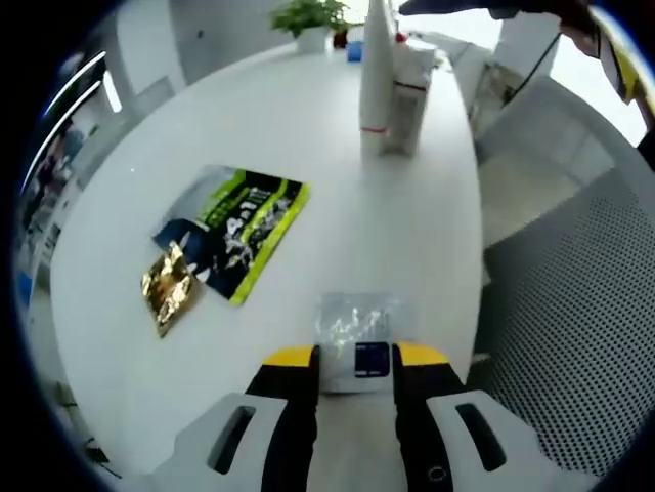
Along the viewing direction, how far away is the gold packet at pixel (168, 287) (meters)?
0.139
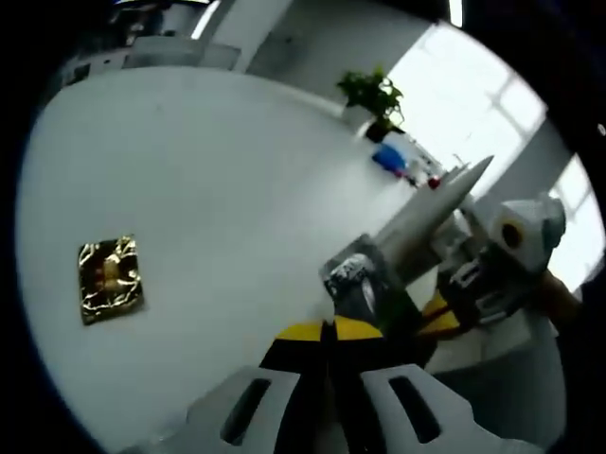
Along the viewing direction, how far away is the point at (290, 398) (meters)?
0.044
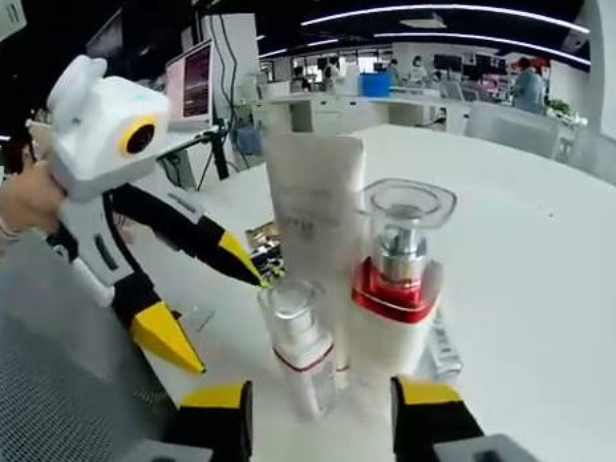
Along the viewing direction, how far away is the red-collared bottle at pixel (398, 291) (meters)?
0.109
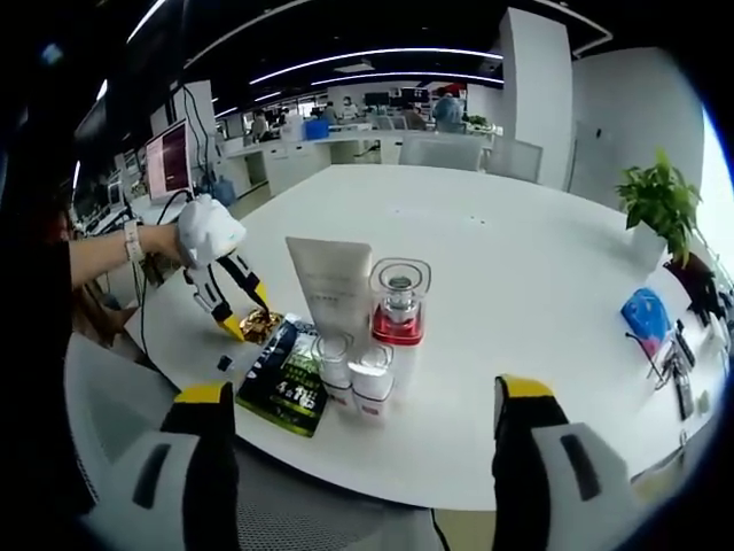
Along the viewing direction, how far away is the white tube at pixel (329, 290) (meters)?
0.165
